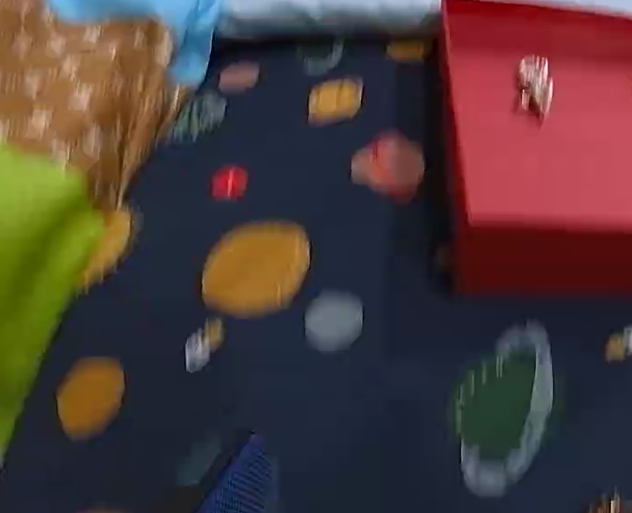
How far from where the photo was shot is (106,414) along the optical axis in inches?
8.38

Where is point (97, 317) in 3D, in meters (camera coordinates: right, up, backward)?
(-0.105, -0.027, -0.249)

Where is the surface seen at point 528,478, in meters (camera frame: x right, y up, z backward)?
(0.073, -0.080, -0.176)

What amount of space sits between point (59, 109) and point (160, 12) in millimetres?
99

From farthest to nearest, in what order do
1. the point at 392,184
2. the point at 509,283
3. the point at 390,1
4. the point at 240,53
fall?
the point at 240,53, the point at 390,1, the point at 392,184, the point at 509,283

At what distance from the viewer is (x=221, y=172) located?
313 mm

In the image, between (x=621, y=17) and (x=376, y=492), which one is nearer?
(x=376, y=492)

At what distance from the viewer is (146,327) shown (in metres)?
0.242

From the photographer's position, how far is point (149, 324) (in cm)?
24.3

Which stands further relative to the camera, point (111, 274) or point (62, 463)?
point (111, 274)

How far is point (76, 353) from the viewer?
0.236m

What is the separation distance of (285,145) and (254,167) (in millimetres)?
26

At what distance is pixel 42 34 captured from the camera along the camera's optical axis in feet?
1.019

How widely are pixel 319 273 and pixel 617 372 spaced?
138mm

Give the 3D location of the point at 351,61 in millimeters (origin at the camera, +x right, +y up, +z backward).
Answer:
(21, 142, -388)

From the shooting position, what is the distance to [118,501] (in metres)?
0.187

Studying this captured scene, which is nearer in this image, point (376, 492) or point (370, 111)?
point (376, 492)

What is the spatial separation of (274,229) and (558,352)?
14.7 centimetres

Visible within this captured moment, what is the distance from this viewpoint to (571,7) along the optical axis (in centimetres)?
34.5

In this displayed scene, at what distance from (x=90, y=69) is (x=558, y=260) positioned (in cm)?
28.8

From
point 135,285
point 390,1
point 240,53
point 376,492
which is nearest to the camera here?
point 376,492

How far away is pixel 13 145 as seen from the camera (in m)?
0.254
